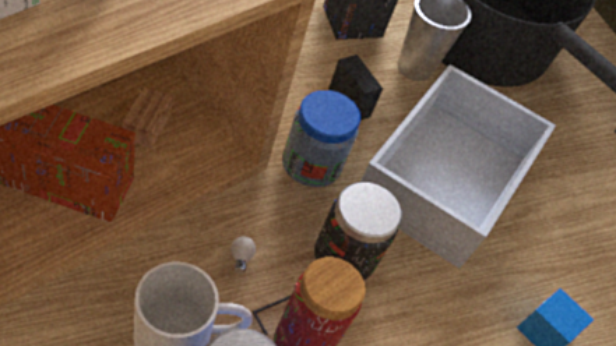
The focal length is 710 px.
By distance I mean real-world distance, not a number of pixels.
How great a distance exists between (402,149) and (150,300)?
0.385m

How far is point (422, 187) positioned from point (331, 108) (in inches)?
6.57

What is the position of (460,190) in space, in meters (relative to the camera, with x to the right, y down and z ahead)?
(0.183, 0.022, 0.896)

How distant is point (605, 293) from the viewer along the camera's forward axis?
0.854 meters

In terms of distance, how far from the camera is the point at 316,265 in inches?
24.77

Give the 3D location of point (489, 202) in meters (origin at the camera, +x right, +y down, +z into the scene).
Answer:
(0.217, 0.037, 0.894)

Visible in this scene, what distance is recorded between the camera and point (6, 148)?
68.6cm

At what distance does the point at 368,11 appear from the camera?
0.986 meters

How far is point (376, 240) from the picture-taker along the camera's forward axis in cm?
71.5

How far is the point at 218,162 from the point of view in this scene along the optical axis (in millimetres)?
823

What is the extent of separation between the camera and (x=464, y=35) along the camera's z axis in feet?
3.217

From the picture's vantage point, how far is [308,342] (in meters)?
0.653

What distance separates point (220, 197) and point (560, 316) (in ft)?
1.259

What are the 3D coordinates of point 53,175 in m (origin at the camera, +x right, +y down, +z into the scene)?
(-0.258, 0.002, 0.700)

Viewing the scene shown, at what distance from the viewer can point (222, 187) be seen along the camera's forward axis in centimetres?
81.3
